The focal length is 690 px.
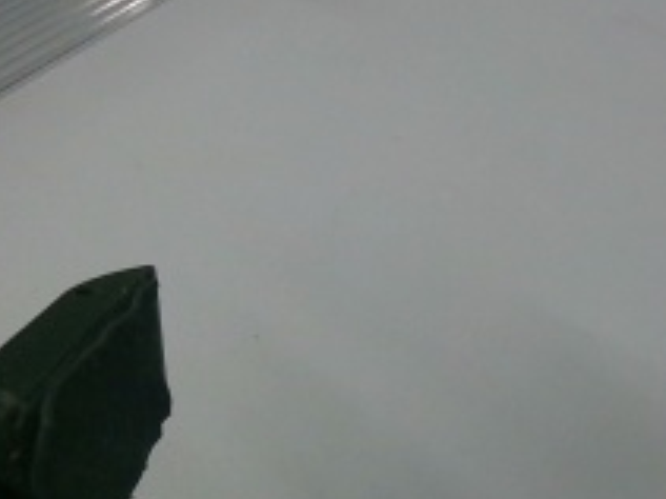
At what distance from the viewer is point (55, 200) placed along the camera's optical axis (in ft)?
0.794

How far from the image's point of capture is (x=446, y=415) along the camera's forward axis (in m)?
0.166

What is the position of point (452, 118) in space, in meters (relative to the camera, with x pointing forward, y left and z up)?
(0.237, -0.042, 0.045)

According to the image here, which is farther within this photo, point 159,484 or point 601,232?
point 601,232

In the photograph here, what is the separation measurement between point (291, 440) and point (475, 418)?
0.045 meters

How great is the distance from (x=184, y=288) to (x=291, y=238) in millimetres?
35

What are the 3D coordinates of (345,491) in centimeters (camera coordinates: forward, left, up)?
(15.9, -0.3, -5.6)

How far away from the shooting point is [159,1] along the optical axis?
320 mm

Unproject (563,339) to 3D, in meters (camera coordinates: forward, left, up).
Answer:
(0.174, -0.060, -0.023)

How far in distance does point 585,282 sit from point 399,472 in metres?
0.073

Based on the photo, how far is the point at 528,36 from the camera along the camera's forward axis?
261 mm

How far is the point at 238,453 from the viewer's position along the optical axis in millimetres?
169

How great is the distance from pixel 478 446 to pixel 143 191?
5.60 inches

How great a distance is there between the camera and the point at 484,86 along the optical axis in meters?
0.245

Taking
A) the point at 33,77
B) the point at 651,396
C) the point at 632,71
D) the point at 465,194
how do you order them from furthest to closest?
the point at 33,77
the point at 632,71
the point at 465,194
the point at 651,396

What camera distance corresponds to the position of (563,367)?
6.66 inches

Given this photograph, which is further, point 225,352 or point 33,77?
point 33,77

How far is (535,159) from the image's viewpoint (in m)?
0.218

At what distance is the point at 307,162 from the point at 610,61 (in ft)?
0.381

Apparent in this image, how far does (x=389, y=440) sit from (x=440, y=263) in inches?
2.19

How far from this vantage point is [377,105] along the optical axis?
24.8 centimetres

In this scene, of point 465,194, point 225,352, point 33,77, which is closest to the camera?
point 225,352

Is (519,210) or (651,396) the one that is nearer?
(651,396)
